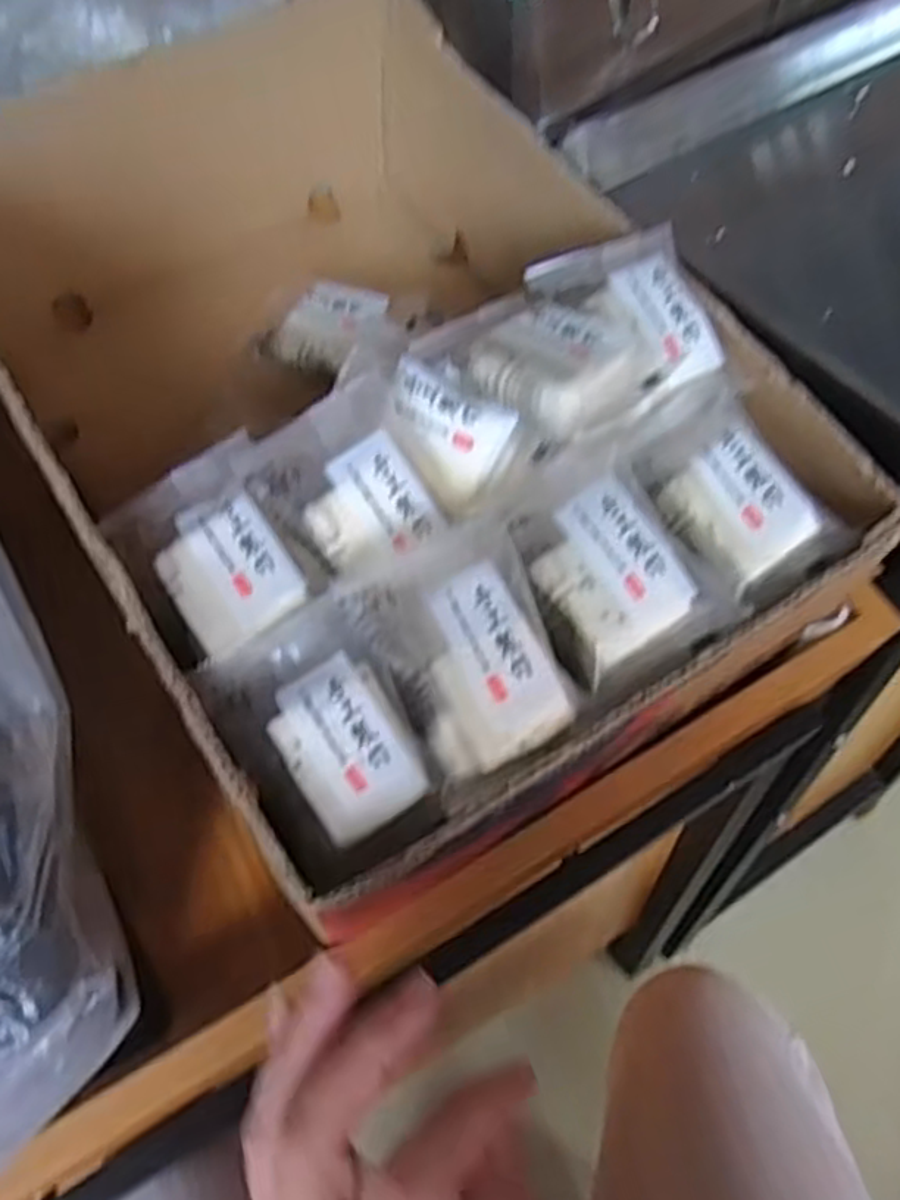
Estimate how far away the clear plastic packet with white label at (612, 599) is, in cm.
38.2
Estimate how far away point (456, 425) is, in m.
0.402
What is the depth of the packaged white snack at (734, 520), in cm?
39.4
